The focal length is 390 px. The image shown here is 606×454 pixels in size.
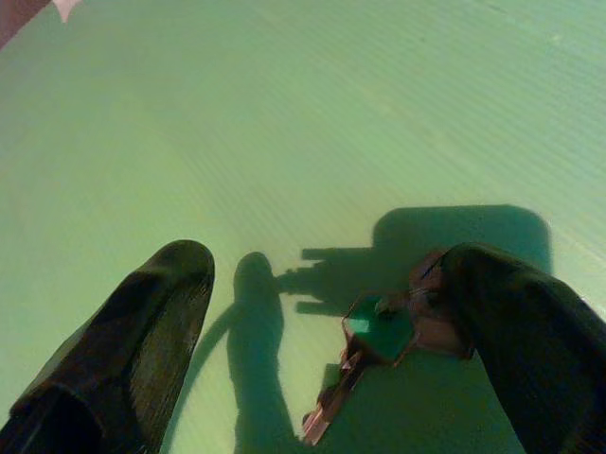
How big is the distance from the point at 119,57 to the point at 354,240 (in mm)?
187

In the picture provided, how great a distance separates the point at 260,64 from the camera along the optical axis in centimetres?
16.8

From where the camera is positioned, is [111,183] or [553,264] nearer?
[553,264]

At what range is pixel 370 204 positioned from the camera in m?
0.125

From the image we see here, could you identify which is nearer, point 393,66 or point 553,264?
point 553,264

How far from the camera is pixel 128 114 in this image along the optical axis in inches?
7.78

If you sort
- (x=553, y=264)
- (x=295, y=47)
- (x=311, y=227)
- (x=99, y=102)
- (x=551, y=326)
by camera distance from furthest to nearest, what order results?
(x=99, y=102)
(x=295, y=47)
(x=311, y=227)
(x=553, y=264)
(x=551, y=326)

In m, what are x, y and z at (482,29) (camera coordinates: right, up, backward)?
(0.060, 0.068, -0.130)

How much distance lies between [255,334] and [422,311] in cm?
5.3

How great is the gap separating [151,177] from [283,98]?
69 millimetres

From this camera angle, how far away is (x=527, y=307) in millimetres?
71

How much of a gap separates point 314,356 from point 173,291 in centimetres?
5.4

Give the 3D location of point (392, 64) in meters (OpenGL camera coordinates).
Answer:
(0.031, 0.060, -0.139)

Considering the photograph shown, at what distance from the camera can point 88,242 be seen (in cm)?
17.6

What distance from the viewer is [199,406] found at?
4.77 inches

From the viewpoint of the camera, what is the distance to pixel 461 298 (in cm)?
9.1

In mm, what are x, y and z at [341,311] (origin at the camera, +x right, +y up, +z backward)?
(10, -25, -115)

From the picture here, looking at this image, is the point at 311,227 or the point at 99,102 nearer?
the point at 311,227

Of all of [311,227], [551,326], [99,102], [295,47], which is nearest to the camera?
[551,326]

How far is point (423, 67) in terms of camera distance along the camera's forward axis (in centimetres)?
13.3

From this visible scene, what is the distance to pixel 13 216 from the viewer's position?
20.9 cm

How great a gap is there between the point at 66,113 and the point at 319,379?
0.215 m

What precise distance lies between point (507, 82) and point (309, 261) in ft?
0.277
